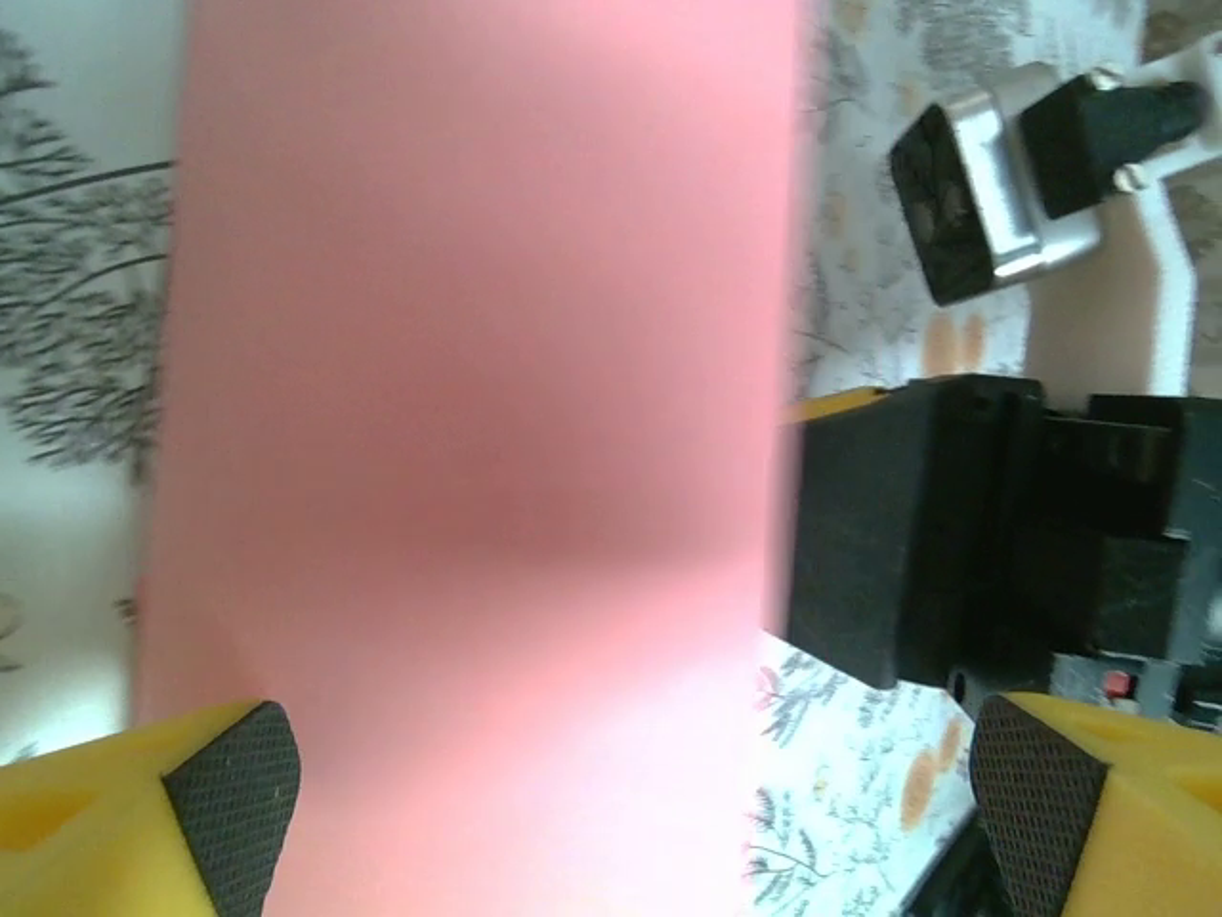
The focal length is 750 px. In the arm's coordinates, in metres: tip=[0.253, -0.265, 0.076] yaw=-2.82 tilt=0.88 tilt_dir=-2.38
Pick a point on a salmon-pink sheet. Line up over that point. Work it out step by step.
Salmon-pink sheet: at (464, 524)
Going straight down, the gripper lands at: (392, 630)
Offset right in the image ≈ 0.015 m
Offset up in the image ≈ 0.017 m
Image right, in the arm's axes = (cos(yaw), sin(yaw)) = (cos(-2.82), sin(-2.82)) = (-0.949, -0.316)
Image up, in the arm's axes = (-sin(yaw), cos(yaw)) = (0.316, -0.949)
Move = offset right × image right + offset up × image up = 0.015 × (-0.949, -0.316) + 0.017 × (0.316, -0.949) = (-0.009, -0.021) m
Goal = tip + move = (0.253, -0.265) + (-0.009, -0.021) = (0.244, -0.286) m
Distance to move = √((-0.009)² + (-0.021)²) = 0.023 m
Lined up already (within 0.02 m)? 0.023 ≥ 0.02, so no
